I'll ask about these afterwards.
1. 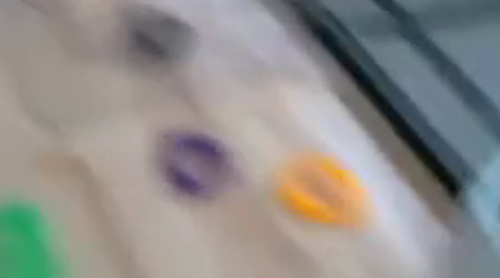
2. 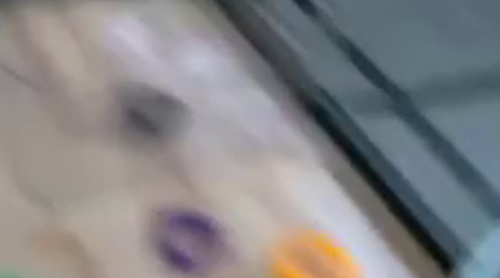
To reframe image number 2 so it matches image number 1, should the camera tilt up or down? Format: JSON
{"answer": "down"}

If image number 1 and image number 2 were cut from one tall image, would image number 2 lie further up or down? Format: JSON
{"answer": "up"}

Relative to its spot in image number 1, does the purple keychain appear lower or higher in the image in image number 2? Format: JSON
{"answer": "lower"}

